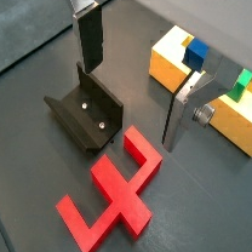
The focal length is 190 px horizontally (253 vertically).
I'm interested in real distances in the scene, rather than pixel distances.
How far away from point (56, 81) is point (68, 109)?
7.5cm

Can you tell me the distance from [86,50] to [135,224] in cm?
18.0

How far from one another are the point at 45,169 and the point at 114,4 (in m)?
0.408

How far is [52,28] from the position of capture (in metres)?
0.463

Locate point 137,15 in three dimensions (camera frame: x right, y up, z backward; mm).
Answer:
(31, 227, -527)

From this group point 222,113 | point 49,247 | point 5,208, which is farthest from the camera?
point 222,113

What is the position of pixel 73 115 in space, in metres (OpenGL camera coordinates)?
(-0.101, 0.015, -0.359)

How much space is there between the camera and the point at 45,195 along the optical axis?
294mm

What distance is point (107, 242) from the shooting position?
26.7 cm

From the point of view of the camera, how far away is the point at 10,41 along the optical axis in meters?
0.414

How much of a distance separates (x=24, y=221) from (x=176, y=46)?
358 mm

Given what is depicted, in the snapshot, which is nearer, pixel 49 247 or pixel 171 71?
pixel 49 247

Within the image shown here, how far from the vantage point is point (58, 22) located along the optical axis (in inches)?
18.57

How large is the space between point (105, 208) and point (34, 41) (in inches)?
13.47

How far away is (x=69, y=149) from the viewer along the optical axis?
0.334m

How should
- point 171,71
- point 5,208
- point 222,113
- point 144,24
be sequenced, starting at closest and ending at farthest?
point 5,208
point 222,113
point 171,71
point 144,24

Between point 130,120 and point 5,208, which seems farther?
point 130,120

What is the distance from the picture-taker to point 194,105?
0.366 ft

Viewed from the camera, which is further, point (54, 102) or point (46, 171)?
point (54, 102)

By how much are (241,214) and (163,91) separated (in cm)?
21.7

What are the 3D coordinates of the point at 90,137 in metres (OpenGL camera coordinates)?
(-0.064, -0.016, -0.335)

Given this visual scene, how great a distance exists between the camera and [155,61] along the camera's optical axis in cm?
39.1

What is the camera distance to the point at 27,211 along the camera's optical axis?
28.2 centimetres
